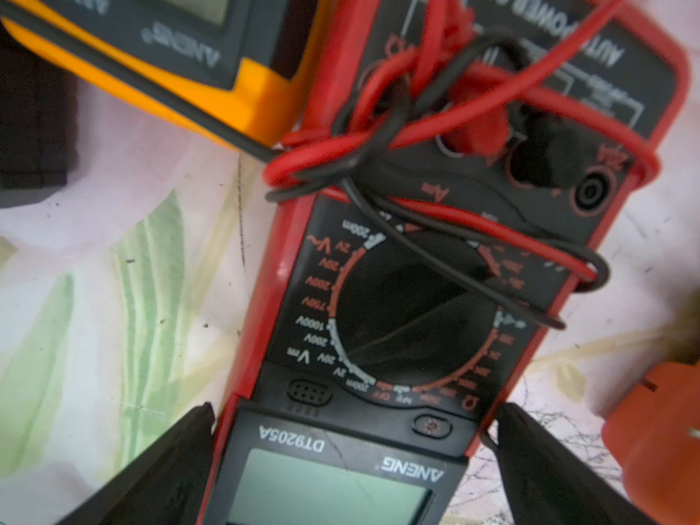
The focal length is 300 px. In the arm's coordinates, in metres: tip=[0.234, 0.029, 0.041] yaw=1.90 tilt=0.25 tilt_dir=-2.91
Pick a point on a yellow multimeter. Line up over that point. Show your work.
Yellow multimeter: pixel (194, 68)
Where the gripper would land: (354, 421)
Error right in the picture: about -0.035 m
Error up in the picture: about 0.093 m
Picture right, in the arm's axes = (cos(yaw), sin(yaw)) = (cos(1.90), sin(1.90)) = (-0.323, 0.946)
Picture up, in the arm's axes = (-sin(yaw), cos(yaw)) = (-0.946, -0.323)
Move = error right * picture right + error up * picture up = -0.035 * (-0.323, 0.946) + 0.093 * (-0.946, -0.323) = (-0.077, -0.063) m
New position = tip + move = (0.234, 0.029) + (-0.077, -0.063) = (0.157, -0.034) m
Distance to move = sqrt((-0.077)^2 + (-0.063)^2) = 0.099 m
Already lined up (within 0.02 m)? 0.099 >= 0.02, so no
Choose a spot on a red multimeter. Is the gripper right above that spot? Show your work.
Red multimeter: pixel (413, 313)
Where the gripper would land: (354, 421)
Error right in the picture: about 0.015 m
Error up in the picture: about 0.040 m
Picture right, in the arm's axes = (cos(yaw), sin(yaw)) = (cos(1.90), sin(1.90)) = (-0.323, 0.946)
Picture up, in the arm's axes = (-sin(yaw), cos(yaw)) = (-0.946, -0.323)
Move = error right * picture right + error up * picture up = 0.015 * (-0.323, 0.946) + 0.040 * (-0.946, -0.323) = (-0.043, 0.001) m
New position = tip + move = (0.234, 0.029) + (-0.043, 0.001) = (0.191, 0.030) m
Distance to move = sqrt((-0.043)^2 + 0.001^2) = 0.043 m
Lined up (within 0.02 m)? 0.043 >= 0.02, so no
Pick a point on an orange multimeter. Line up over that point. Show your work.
Orange multimeter: pixel (689, 432)
Where the gripper would land: (354, 421)
Error right in the picture: about 0.116 m
Error up in the picture: about -0.008 m
Picture right, in the arm's axes = (cos(yaw), sin(yaw)) = (cos(1.90), sin(1.90)) = (-0.323, 0.946)
Picture up, in the arm's axes = (-sin(yaw), cos(yaw)) = (-0.946, -0.323)
Move = error right * picture right + error up * picture up = 0.116 * (-0.323, 0.946) + (-0.008) * (-0.946, -0.323) = (-0.030, 0.112) m
New position = tip + move = (0.234, 0.029) + (-0.030, 0.112) = (0.204, 0.141) m
Distance to move = sqrt((-0.030)^2 + 0.112^2) = 0.116 m
Already lined up (within 0.02 m)? 0.116 >= 0.02, so no
